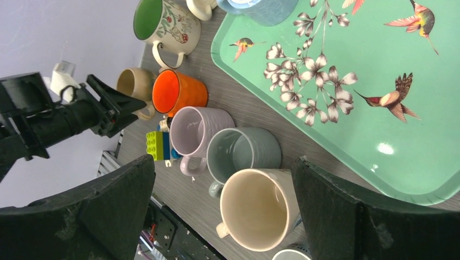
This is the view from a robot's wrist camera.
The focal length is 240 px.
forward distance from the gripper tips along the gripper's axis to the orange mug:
258 mm
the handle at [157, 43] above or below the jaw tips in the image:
above
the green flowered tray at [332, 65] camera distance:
353 mm
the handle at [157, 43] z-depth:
479 mm
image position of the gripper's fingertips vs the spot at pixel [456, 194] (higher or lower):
higher
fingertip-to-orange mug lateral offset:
84 mm to the left
